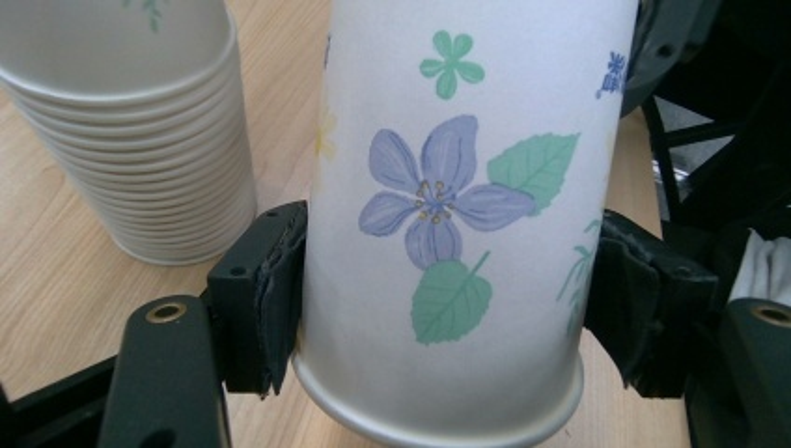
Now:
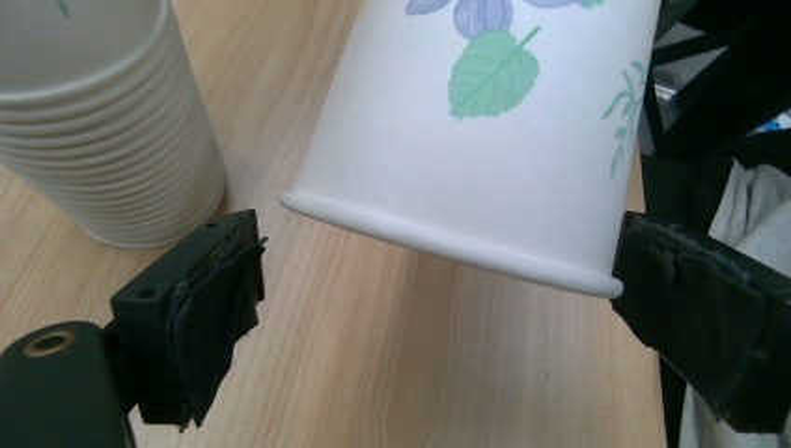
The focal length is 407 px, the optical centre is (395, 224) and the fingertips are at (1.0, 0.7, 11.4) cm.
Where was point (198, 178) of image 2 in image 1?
[232, 201]
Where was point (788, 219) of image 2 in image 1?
out of view
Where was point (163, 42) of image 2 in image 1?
[225, 68]
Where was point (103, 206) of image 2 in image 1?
[138, 216]
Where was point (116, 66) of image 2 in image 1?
[182, 82]
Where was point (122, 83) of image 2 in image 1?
[185, 96]
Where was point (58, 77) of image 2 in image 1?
[132, 84]
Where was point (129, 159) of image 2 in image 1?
[174, 171]
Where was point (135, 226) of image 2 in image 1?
[164, 241]
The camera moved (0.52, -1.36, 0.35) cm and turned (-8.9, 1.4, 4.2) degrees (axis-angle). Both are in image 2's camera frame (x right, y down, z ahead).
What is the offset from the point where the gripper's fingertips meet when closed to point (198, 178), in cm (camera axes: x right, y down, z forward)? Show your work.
In image 1: (232, 201)
Lens distortion: small
With the camera's turn undone = (232, 201) rotated by (8.9, -1.4, -4.2) degrees = (213, 149)
Disparity in y = 149 − 178 = -29 px
Pixels from centre = 149 − 224 = -75 px
Depth = (focal length × move down − pixels from centre × move ahead) ÷ disparity = (407 × (-1.36) − (-75) × 0.35) ÷ (-29) = (-553.52 − (-26.25)) ÷ (-29) = -527.27 ÷ (-29) = 18.2 cm
Right of the camera = (x − centre x) × depth ÷ focal length = (198 − 395) × 18.2 ÷ 407 = -8.8 cm
Down from the camera = (y − centre y) × depth ÷ focal length = (178 − 224) × 18.2 ÷ 407 = -2.1 cm
Offset = (right, down, depth) − fingertips = (-8.8, -2.1, 18.2) − (1.0, 0.7, 11.4) = (-9.8, -2.8, 6.8) cm
Would the fingertips close on that exact spot? no
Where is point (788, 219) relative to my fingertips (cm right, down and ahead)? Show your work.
In image 1: out of view, so can't triangulate
Depth by eye ≈ 22.6 cm
Right of the camera ≈ 22.0 cm
Down from the camera ≈ -0.3 cm
Offset = (right, down, depth) − fingertips = (22.0, -0.3, 22.6) − (1.0, 0.7, 11.4) = (21.0, -1.0, 11.2) cm
Would the fingertips close on that exact spot? no
